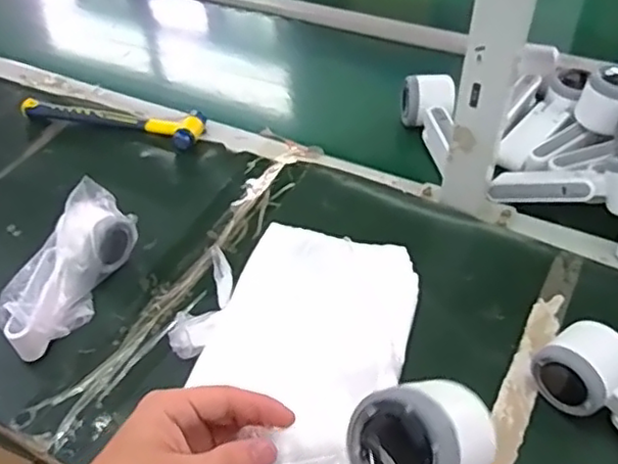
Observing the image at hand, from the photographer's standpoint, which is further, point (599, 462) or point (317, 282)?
point (317, 282)

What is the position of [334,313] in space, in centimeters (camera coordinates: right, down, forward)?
(2.1, 7.3, 55.8)

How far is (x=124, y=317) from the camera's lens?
1.909ft

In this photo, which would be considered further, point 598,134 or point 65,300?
point 598,134

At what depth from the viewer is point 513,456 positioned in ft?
1.572

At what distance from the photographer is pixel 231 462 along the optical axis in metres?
0.334

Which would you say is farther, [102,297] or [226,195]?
[226,195]

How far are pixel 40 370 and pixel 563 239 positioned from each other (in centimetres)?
51.6

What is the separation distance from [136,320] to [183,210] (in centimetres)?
15.9

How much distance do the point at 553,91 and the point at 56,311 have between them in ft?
1.995

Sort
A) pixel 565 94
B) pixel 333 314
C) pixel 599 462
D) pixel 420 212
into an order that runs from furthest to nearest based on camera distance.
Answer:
1. pixel 565 94
2. pixel 420 212
3. pixel 333 314
4. pixel 599 462

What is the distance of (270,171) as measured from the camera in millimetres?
727

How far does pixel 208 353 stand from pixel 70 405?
130 mm

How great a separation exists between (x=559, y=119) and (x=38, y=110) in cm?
63.3

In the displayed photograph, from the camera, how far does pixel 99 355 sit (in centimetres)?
55.1

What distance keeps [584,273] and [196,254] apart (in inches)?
14.66

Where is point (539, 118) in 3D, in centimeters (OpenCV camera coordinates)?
(26.1, -12.7, 75.3)

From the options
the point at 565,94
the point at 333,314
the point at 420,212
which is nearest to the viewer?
the point at 333,314

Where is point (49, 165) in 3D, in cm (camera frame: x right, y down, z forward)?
(-31.4, -7.9, 75.3)

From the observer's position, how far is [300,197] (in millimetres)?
680

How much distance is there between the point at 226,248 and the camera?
64.0 centimetres

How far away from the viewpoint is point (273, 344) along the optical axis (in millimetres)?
523

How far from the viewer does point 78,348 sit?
558 mm
